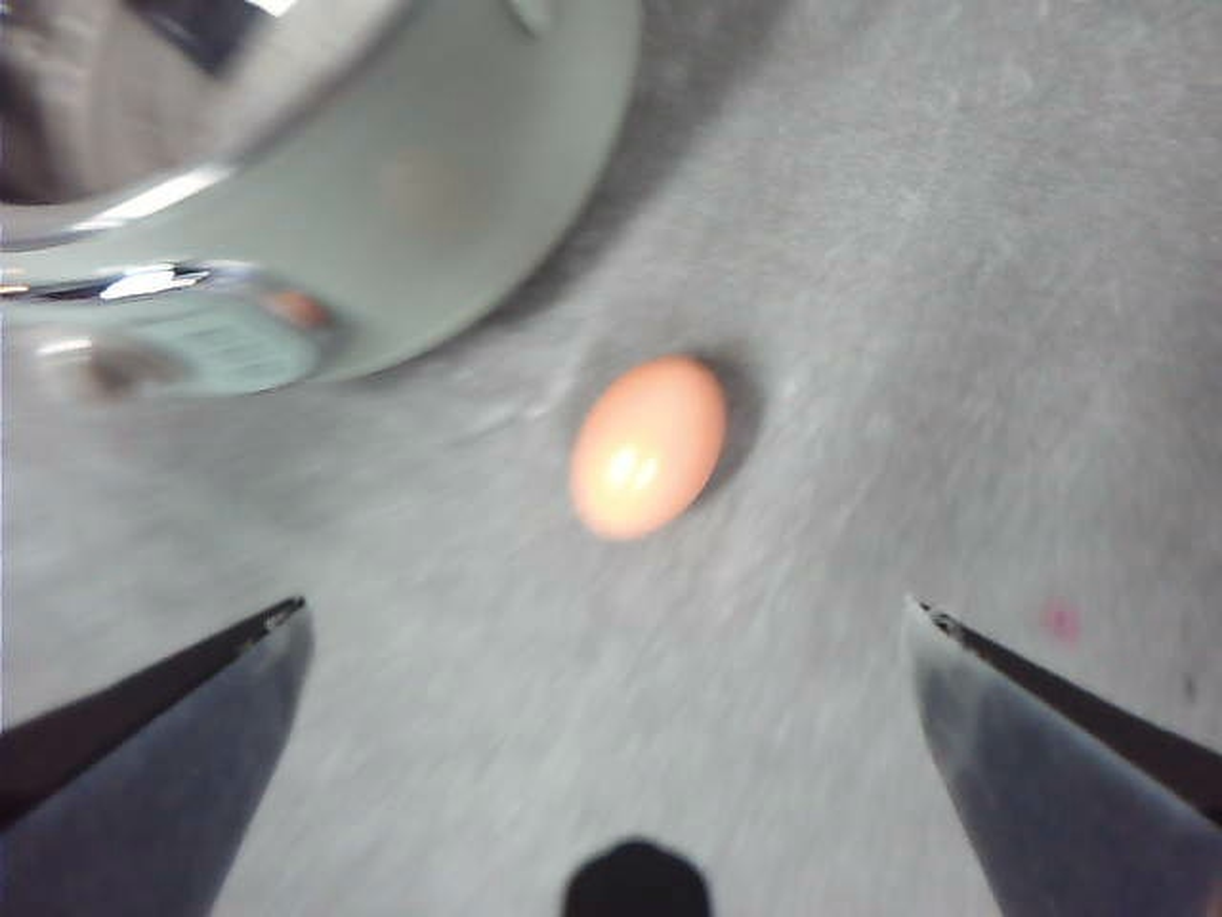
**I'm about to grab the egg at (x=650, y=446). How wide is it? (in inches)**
about 1.7 in

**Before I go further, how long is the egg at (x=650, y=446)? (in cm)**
about 6.3 cm

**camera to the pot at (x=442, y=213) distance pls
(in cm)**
about 24.1 cm

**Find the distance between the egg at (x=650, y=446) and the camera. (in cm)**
about 26.0 cm

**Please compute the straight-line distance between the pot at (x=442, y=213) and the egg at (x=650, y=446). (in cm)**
about 9.0 cm

